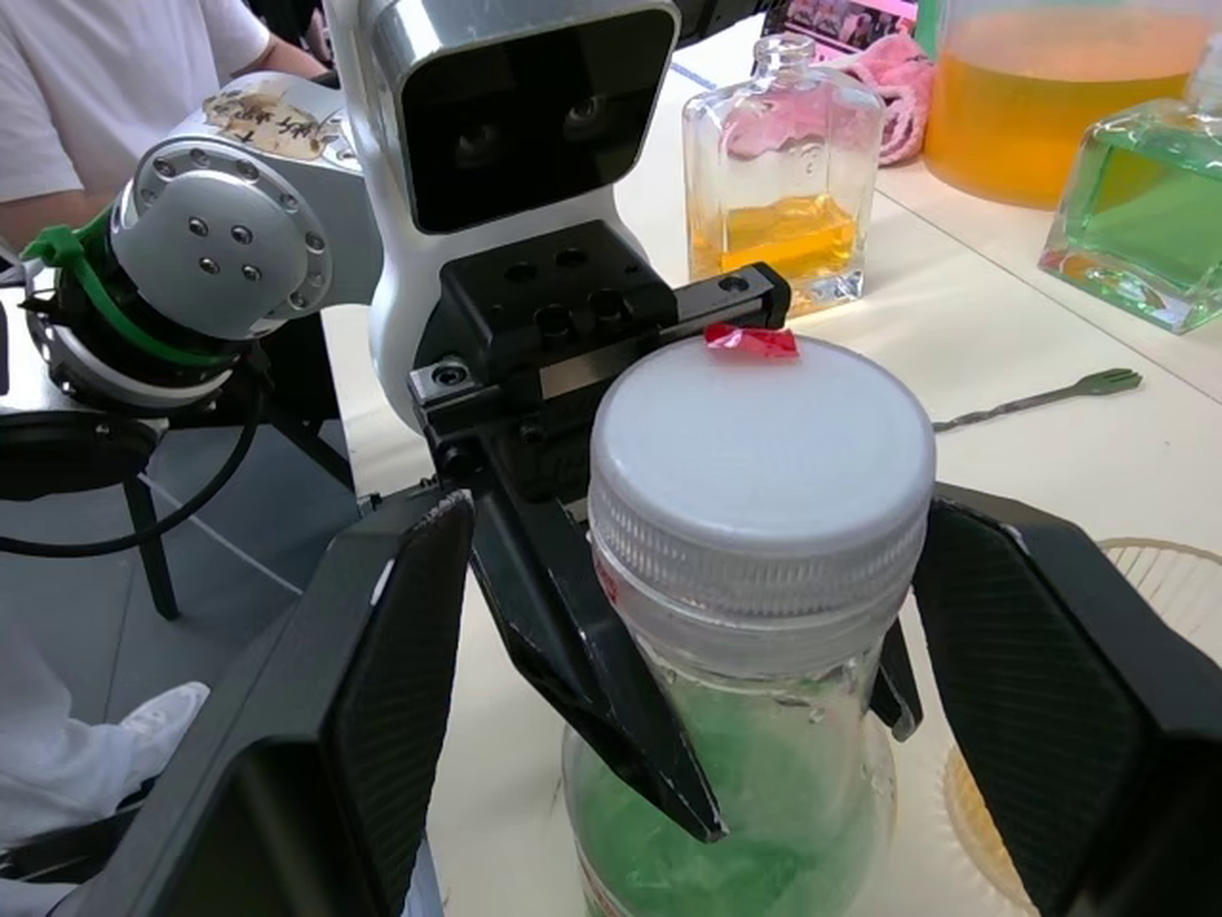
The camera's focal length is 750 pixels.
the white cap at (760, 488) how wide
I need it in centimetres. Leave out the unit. 3.7
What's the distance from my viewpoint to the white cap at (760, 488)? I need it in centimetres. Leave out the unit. 7.8
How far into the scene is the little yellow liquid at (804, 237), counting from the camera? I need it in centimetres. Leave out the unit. 41.2
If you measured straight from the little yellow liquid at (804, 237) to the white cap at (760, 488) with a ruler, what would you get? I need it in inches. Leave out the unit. 14.4
